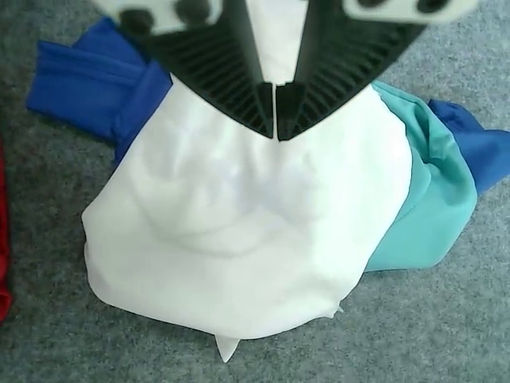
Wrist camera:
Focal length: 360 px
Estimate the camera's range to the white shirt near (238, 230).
About 20.4 centimeters.
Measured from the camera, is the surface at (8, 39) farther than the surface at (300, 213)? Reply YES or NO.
YES.
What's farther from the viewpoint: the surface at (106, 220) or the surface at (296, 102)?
The surface at (106, 220).
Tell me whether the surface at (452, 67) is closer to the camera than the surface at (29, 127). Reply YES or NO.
NO.
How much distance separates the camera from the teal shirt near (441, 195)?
About 23.3 centimeters.
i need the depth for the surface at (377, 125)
About 21.6 centimeters.
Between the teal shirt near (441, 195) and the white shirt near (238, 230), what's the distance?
About 13.4 centimeters.
